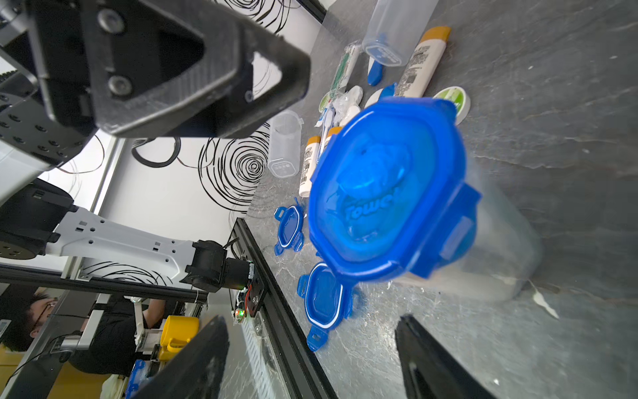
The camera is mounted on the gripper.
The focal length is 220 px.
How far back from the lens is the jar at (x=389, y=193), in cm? Somewhere near 9 centimeters.
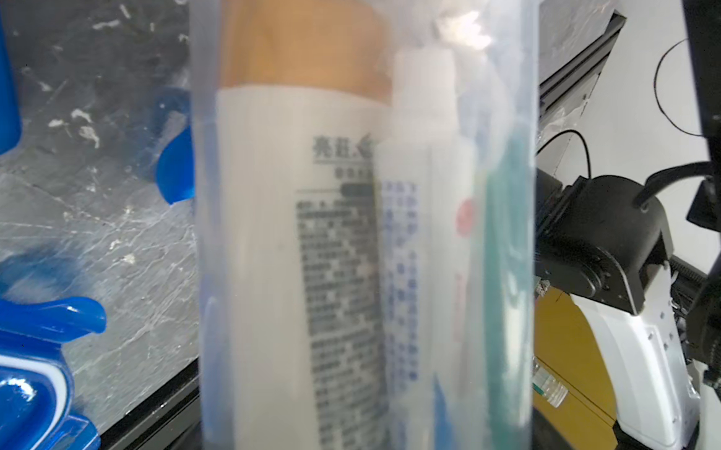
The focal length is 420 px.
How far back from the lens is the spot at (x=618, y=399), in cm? Somewhere near 39 centimeters.
